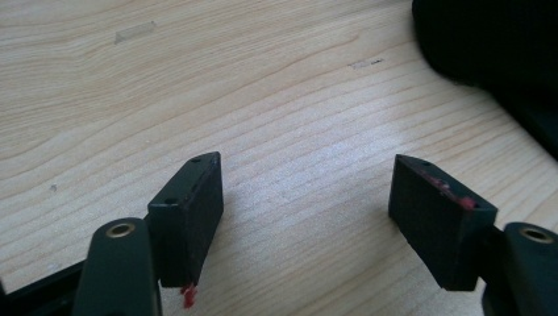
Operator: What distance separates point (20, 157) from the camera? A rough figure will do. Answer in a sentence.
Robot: Point (20, 157) sits about 12 cm away.
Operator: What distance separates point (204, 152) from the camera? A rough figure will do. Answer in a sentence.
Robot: Point (204, 152) sits about 12 cm away.
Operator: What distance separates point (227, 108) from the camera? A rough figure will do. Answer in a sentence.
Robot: Point (227, 108) sits about 13 cm away.
